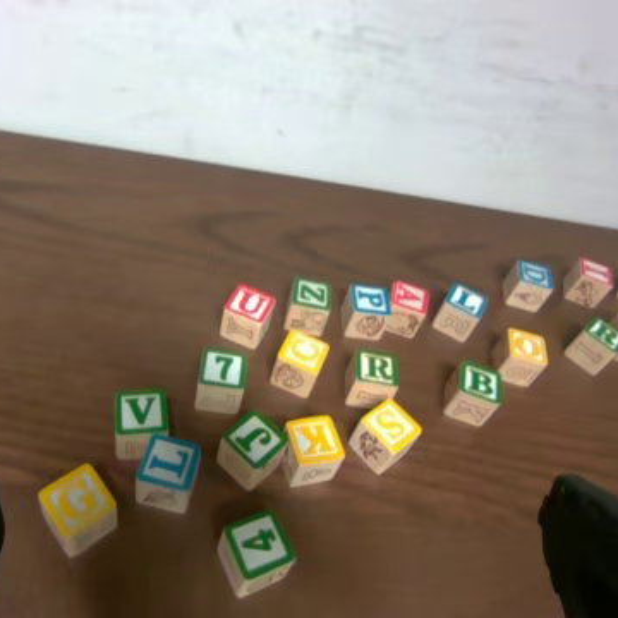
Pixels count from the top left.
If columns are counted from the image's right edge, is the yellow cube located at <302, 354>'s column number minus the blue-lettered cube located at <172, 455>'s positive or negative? negative
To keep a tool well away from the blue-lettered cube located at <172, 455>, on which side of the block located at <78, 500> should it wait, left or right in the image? left
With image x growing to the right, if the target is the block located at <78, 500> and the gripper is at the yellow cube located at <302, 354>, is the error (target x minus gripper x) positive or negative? negative
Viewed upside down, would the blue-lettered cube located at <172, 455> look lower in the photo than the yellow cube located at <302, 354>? no
